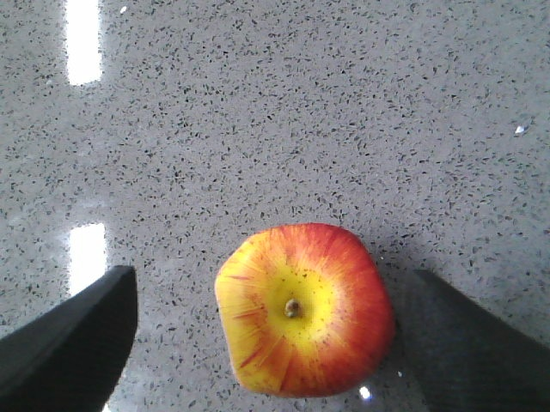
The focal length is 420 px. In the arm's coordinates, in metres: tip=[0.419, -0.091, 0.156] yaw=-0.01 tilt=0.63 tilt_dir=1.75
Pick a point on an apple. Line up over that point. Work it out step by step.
Apple: at (306, 313)
Where the gripper would land: (283, 300)
Gap right in the picture: about 0.008 m
Gap up in the picture: about -0.005 m
Picture right, in the arm's axes = (cos(yaw), sin(yaw)) = (cos(-0.01), sin(-0.01)) = (1.000, -0.010)
Picture up, in the arm's axes = (-sin(yaw), cos(yaw)) = (0.010, 1.000)
Move = gap right * picture right + gap up * picture up = 0.008 * (1.000, -0.010) + (-0.005) * (0.010, 1.000) = (0.008, -0.005) m
Goal = tip + move = (0.419, -0.091) + (0.008, -0.005) = (0.427, -0.096) m
Length of the move = sqrt(0.008^2 + (-0.005)^2) = 0.009 m
Lined up to begin with (within 0.02 m)? 0.009 < 0.02, so yes
